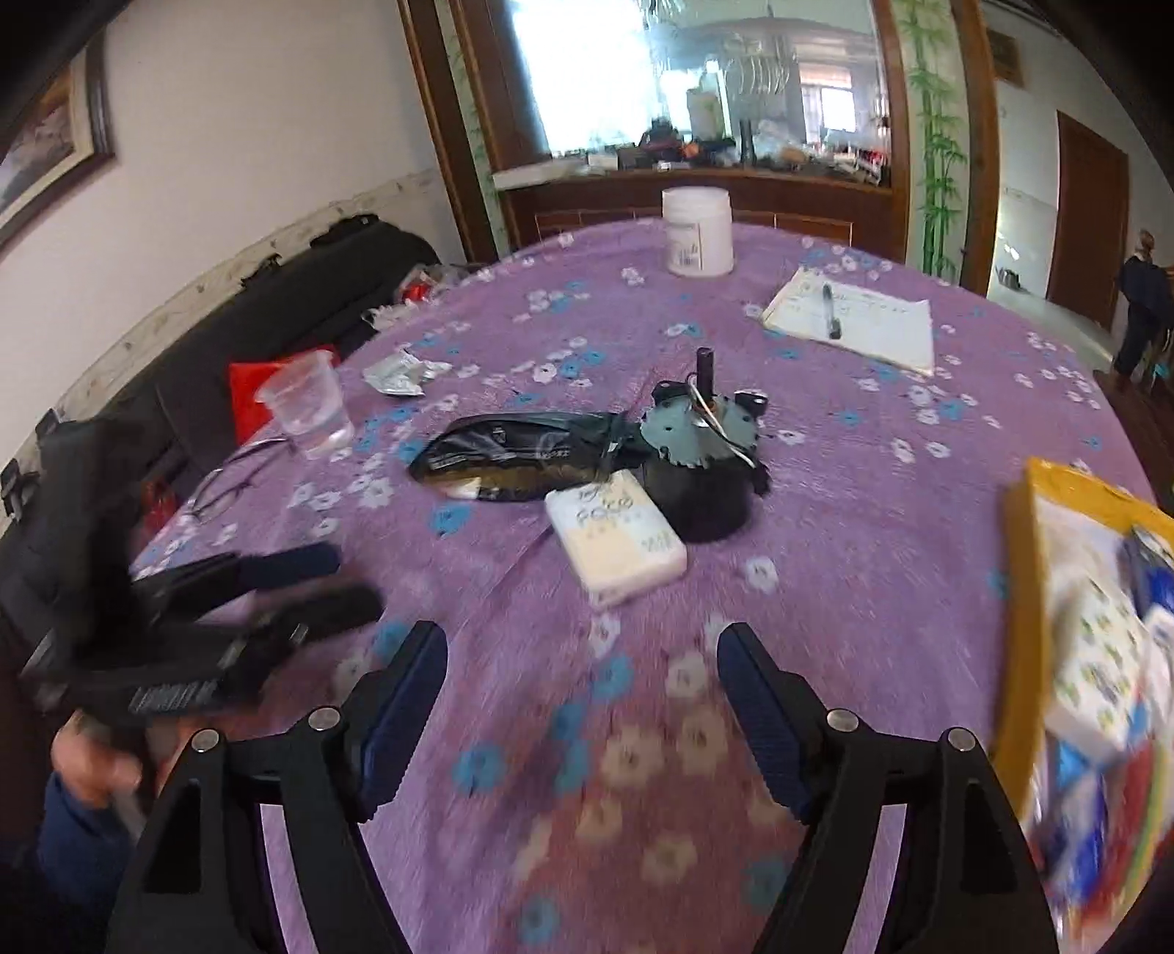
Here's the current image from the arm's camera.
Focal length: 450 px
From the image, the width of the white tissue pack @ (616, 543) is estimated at 4.8cm.
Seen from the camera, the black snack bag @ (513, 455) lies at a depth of 25.6cm.
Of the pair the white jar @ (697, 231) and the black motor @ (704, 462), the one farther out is the white jar.
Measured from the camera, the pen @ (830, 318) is 36.4cm away.
